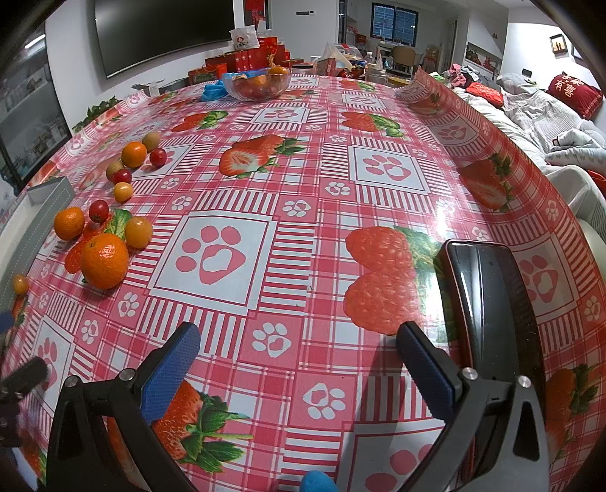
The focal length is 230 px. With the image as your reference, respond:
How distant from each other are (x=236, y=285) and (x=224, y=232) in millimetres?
43

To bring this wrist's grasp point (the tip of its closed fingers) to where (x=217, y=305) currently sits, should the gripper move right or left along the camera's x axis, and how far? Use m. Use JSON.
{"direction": "left", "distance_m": 0.045}

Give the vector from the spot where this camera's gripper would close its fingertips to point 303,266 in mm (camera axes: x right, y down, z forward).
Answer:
(2, -32, 8)

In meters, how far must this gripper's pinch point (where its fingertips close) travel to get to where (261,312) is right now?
0.023

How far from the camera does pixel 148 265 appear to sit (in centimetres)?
13.8

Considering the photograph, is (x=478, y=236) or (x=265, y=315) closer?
(x=265, y=315)

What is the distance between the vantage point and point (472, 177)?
196 millimetres

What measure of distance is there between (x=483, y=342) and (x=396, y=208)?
0.118 meters

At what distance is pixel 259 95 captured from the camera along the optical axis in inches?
12.83

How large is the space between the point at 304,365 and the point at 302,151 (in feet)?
0.642

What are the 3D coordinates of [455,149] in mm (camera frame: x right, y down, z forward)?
(210, -145, 231)

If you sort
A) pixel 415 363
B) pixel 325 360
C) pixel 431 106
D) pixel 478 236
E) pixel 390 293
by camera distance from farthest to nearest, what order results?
pixel 431 106
pixel 478 236
pixel 390 293
pixel 325 360
pixel 415 363

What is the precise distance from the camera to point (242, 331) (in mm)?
114

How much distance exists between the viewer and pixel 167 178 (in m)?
0.201

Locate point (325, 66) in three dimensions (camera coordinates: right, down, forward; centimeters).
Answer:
(12.2, -82.6, 74.1)

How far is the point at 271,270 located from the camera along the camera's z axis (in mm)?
136

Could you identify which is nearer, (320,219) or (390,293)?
(390,293)

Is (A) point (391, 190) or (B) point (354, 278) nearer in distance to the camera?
(B) point (354, 278)

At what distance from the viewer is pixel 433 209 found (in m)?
0.168

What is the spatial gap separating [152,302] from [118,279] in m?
0.032

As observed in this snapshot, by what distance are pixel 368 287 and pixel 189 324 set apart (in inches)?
3.84

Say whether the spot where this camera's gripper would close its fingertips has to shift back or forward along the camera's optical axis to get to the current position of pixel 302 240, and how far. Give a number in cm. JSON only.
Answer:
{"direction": "forward", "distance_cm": 2.0}

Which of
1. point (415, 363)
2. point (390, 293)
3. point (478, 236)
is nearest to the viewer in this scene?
point (415, 363)

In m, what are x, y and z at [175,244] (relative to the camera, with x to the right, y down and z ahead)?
(-0.086, -0.010, 0.148)

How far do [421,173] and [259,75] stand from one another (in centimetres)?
30.2

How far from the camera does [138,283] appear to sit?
0.130m

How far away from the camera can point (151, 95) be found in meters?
1.331
